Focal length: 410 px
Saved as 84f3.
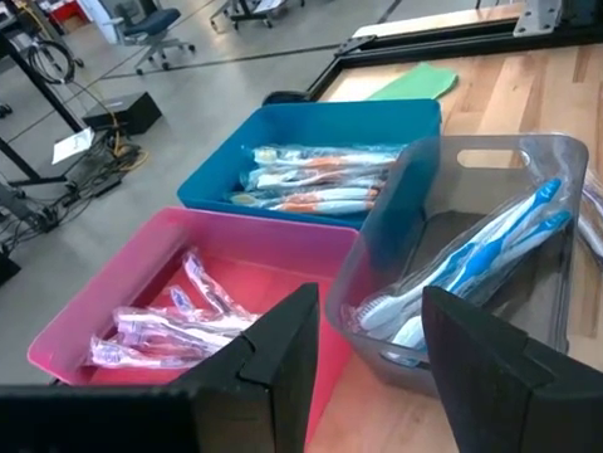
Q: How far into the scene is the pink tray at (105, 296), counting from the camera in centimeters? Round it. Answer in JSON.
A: {"answer_cm": 41}
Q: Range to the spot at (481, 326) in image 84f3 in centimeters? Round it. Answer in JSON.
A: {"answer_cm": 8}
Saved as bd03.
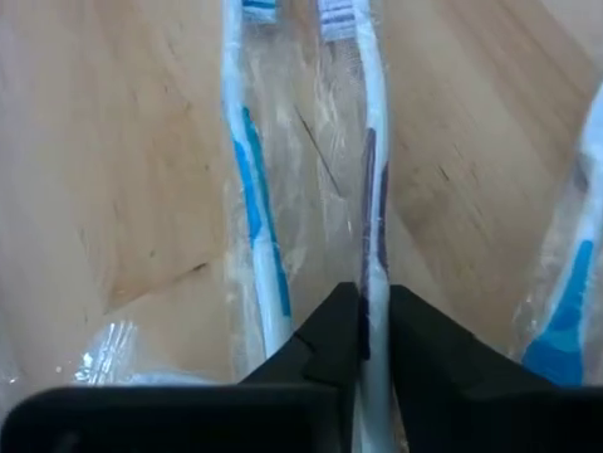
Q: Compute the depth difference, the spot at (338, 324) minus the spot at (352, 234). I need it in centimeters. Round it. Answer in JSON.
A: {"answer_cm": -3}
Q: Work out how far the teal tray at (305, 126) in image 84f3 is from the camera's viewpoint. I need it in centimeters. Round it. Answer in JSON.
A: {"answer_cm": 53}
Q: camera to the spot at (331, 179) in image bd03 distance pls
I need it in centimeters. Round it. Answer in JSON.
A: {"answer_cm": 11}
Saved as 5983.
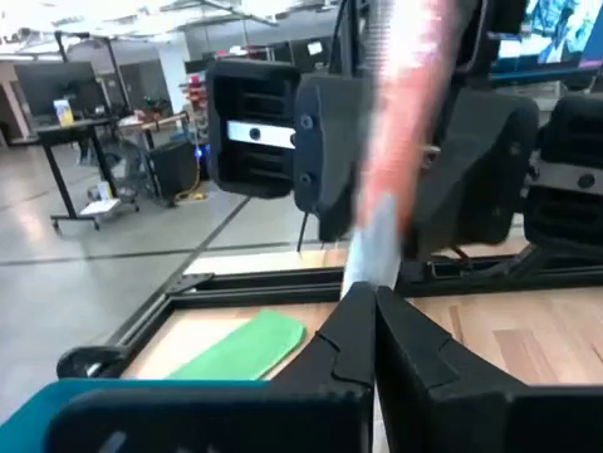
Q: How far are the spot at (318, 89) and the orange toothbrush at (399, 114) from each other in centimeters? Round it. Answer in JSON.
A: {"answer_cm": 6}
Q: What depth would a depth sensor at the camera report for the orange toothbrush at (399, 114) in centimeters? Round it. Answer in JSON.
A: {"answer_cm": 11}
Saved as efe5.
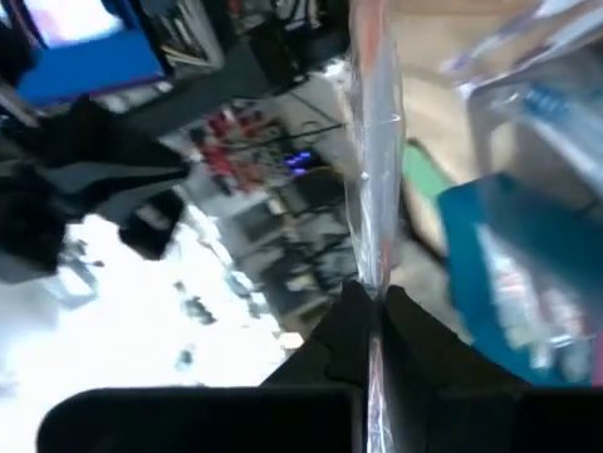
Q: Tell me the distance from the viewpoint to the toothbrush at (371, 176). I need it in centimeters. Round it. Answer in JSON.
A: {"answer_cm": 11}
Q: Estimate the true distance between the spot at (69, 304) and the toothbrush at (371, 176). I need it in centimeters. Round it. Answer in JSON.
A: {"answer_cm": 450}
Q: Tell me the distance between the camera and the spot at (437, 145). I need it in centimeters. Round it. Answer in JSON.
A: {"answer_cm": 48}
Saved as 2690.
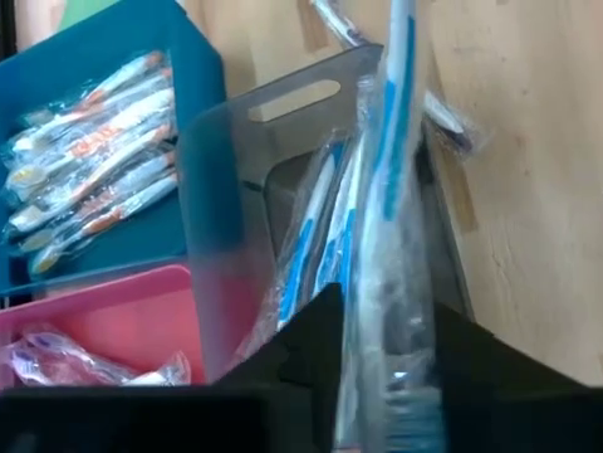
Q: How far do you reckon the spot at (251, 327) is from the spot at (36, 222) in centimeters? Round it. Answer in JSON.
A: {"answer_cm": 24}
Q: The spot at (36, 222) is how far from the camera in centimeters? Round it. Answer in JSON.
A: {"answer_cm": 37}
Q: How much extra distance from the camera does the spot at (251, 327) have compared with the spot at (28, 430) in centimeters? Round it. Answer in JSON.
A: {"answer_cm": 21}
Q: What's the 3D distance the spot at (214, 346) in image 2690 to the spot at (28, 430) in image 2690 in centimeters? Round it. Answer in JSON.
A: {"answer_cm": 19}
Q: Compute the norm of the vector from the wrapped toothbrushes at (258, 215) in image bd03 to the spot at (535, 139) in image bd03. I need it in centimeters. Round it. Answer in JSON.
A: {"answer_cm": 8}
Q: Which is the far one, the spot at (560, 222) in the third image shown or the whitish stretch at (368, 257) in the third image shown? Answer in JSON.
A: {"answer": "spot at (560, 222) in the third image shown"}
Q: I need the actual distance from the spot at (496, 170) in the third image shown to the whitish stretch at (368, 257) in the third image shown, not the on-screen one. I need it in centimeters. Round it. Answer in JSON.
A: {"answer_cm": 7}
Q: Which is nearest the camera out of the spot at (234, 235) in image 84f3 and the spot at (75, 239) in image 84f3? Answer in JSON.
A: {"answer": "spot at (234, 235) in image 84f3"}
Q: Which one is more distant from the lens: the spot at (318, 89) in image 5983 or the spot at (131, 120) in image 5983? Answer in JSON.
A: {"answer": "spot at (131, 120) in image 5983"}
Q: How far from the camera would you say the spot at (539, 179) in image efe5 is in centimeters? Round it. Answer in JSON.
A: {"answer_cm": 34}
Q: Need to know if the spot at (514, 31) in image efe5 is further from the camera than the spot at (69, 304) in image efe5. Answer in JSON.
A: {"answer": false}
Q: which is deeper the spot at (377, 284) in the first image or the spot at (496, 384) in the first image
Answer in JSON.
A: {"answer": "spot at (377, 284) in the first image"}
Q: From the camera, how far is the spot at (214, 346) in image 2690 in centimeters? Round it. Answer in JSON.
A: {"answer_cm": 22}
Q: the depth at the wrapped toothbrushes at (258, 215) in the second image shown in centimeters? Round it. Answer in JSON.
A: {"answer_cm": 11}
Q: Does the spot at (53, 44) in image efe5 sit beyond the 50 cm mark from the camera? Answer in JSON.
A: {"answer": true}
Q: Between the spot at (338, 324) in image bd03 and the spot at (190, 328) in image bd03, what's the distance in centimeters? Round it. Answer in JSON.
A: {"answer_cm": 5}
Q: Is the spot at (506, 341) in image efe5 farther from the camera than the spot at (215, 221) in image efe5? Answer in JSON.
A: {"answer": false}
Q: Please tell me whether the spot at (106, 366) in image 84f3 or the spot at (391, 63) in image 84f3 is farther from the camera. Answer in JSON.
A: {"answer": "spot at (391, 63) in image 84f3"}
